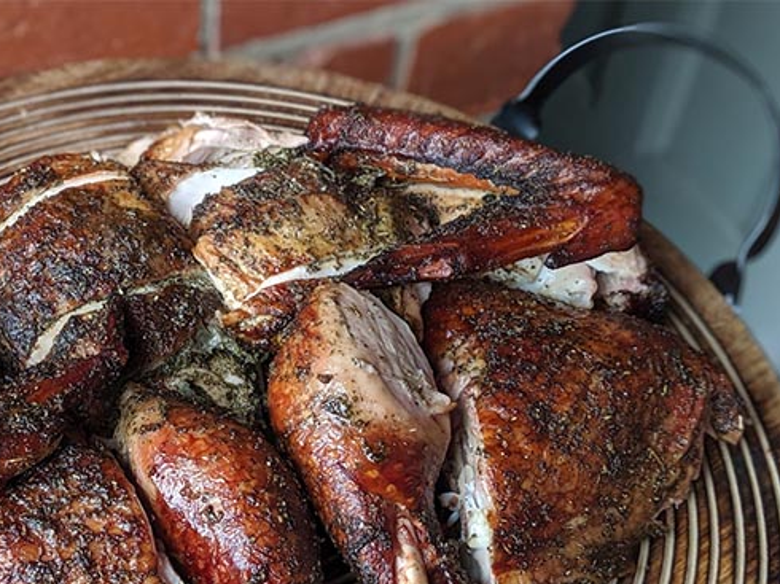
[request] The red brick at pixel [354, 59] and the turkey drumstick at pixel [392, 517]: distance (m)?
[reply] Approximately 0.373 m.
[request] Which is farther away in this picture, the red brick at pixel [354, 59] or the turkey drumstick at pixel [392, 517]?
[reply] The red brick.
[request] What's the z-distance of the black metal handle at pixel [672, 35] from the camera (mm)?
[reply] Roughly 569 mm.
